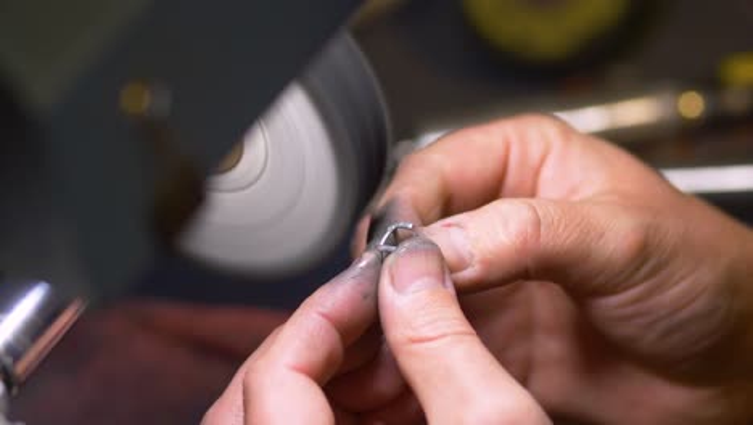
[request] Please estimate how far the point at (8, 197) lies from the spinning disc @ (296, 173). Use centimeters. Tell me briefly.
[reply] It's about 17.0 cm.
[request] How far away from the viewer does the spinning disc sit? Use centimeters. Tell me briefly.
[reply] Close to 53.2 cm.
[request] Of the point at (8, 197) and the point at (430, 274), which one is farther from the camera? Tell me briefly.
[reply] The more distant is the point at (430, 274).
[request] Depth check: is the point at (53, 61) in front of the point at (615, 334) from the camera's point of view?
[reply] yes
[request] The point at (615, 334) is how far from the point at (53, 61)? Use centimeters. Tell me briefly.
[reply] My estimate is 34.1 cm.
